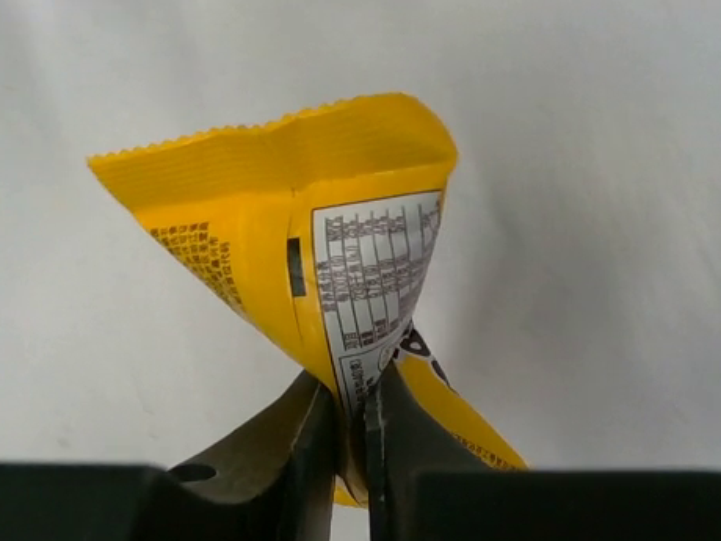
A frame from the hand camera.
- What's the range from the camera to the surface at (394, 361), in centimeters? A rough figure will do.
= 13
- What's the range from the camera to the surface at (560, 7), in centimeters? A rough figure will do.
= 21
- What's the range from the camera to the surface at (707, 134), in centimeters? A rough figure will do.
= 20
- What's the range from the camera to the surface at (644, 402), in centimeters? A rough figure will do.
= 21
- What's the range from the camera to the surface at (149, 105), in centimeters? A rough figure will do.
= 28
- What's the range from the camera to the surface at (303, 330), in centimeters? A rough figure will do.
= 11
